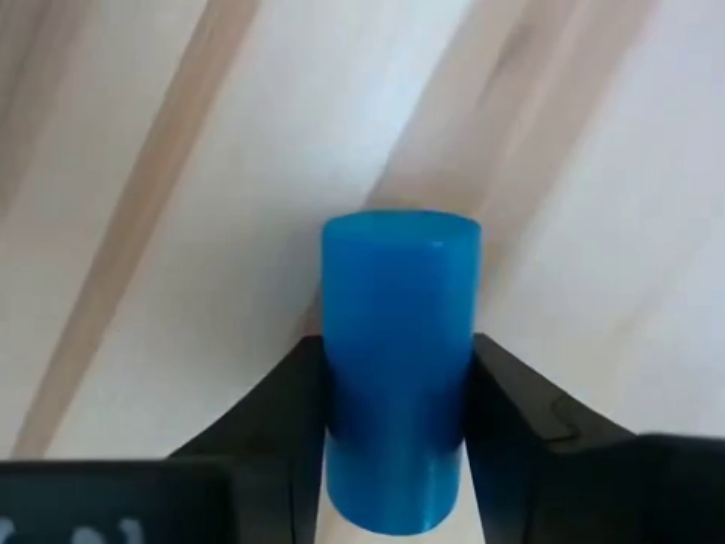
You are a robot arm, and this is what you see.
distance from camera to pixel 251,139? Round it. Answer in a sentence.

It's 4 inches away.

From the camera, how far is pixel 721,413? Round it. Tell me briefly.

Depth: 6 inches.

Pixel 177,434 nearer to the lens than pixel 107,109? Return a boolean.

false

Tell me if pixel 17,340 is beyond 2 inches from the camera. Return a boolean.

true

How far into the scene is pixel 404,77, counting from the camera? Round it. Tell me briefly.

Maybe 4 inches.

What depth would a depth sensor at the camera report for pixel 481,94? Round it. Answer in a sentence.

I'd say 4 inches.

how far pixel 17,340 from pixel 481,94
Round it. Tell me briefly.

Somewhere around 4 inches.

